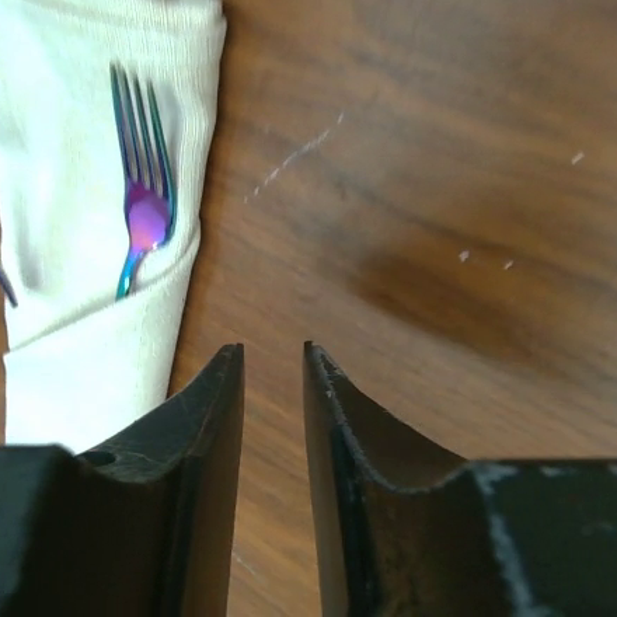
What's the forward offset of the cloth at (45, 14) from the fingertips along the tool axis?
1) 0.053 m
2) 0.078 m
2)
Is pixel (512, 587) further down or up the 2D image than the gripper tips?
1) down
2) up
1)
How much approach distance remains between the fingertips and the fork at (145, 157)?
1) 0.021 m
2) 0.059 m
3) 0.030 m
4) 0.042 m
2)
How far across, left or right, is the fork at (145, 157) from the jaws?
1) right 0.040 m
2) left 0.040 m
2)
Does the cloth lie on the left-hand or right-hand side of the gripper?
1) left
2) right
1)
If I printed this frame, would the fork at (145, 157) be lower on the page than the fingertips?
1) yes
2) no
2)
